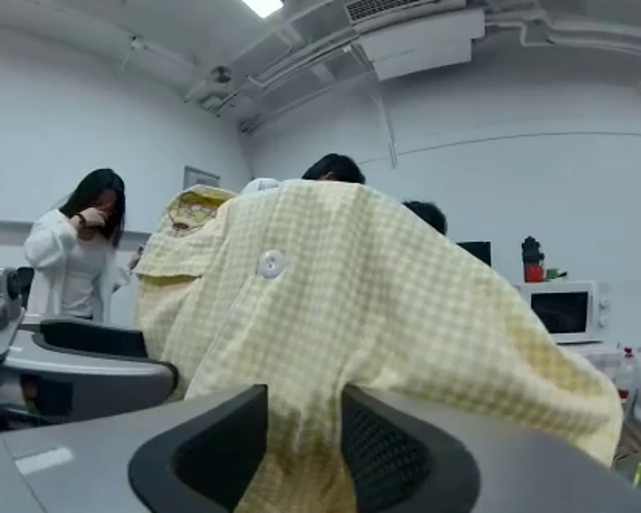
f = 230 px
how far is the point at (322, 65) from the point at (395, 109) in real life
Use metres.
0.89 m
how far is the point at (155, 214) from the point at (172, 158) in real life
Use metres.
0.63 m
how far is the point at (220, 144) from the point at (245, 101) in real life
Use metres.
0.60 m
State how much farther from the camera the point at (220, 144) is than the point at (322, 65). Use metres.
0.47 m
How far into the scene is the point at (155, 214), counting from the camera, in metres?
1.93 m
